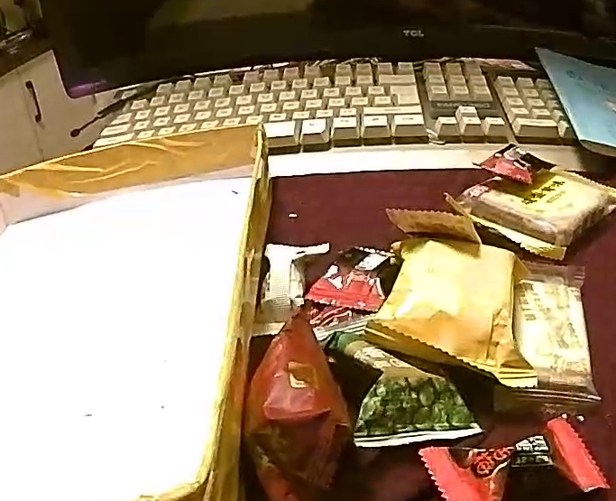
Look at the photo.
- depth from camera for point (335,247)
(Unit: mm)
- 321 mm from the camera.
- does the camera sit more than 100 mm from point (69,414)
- Yes.
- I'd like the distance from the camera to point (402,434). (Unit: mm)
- Maybe 184 mm.
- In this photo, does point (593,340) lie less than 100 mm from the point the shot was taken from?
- No.
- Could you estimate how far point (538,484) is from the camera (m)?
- I'd estimate 0.16 m.
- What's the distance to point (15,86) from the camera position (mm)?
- About 1344 mm from the camera.
